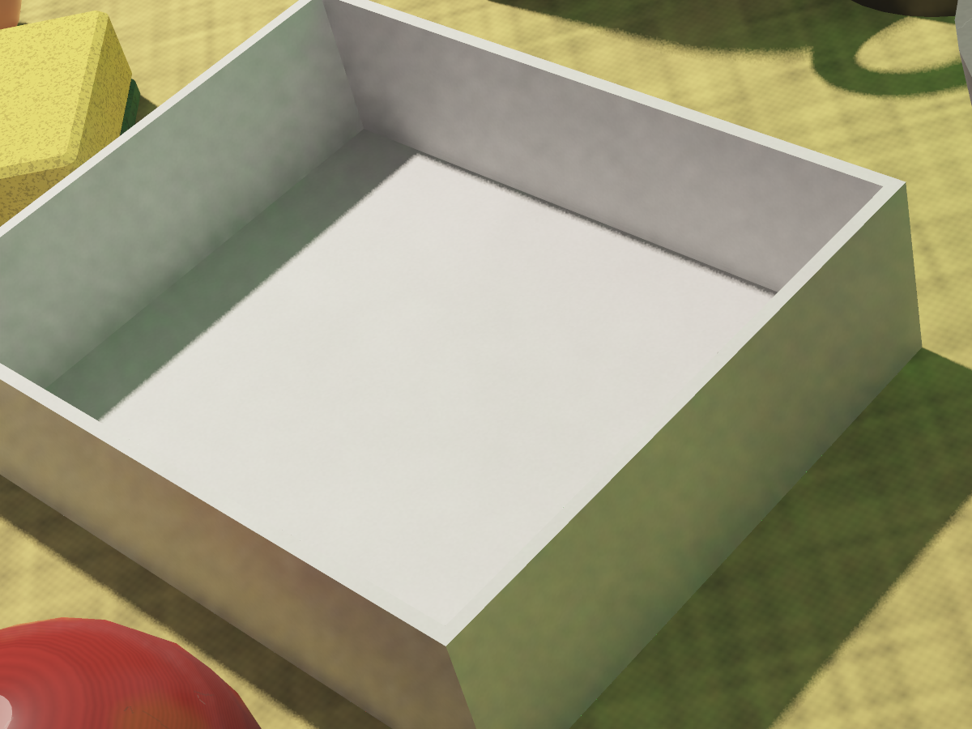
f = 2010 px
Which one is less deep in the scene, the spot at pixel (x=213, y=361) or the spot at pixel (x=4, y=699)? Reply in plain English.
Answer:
The spot at pixel (x=4, y=699) is nearer.
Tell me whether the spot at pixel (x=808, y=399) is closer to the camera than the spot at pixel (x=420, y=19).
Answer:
yes
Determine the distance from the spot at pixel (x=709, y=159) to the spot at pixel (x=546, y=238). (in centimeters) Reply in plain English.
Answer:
That's roughly 5.7 cm.
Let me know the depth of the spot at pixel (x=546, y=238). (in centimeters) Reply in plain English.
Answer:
Around 46.9 cm.
